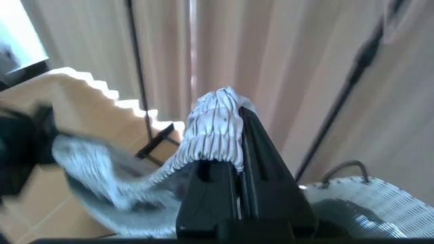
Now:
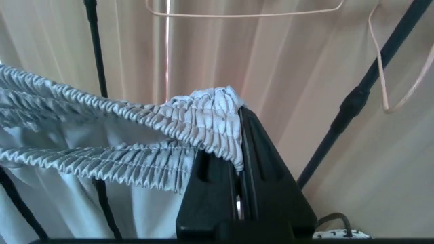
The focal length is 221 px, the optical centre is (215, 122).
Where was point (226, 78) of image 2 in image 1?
[248, 51]
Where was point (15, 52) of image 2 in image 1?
[53, 42]
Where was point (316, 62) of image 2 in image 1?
[333, 26]
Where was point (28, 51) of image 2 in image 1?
[64, 39]
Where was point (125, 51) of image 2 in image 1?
[153, 30]
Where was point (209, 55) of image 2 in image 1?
[231, 28]
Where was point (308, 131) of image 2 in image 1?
[326, 94]
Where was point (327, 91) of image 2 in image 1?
[344, 53]
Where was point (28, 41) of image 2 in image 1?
[64, 30]
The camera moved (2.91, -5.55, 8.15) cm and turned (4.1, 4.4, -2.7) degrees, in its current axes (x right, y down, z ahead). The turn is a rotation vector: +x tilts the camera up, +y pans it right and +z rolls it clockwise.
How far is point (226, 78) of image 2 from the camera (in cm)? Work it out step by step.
Same point in image 1: (248, 51)
Lens distortion: small
Without the rotation = (248, 51) rotated by (-4.1, -4.4, 2.7) degrees = (233, 70)
Disparity in y = 70 - 78 = -8 px, too small to triangulate
Depth ~ 72.6 cm
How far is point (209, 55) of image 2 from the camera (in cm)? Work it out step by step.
Same point in image 1: (231, 28)
Lens distortion: small
Without the rotation = (231, 28) rotated by (-4.1, -4.4, 2.7) degrees = (218, 47)
Disparity in x = 218 - 209 = 9 px, too small to triangulate
Depth ~ 70.9 cm
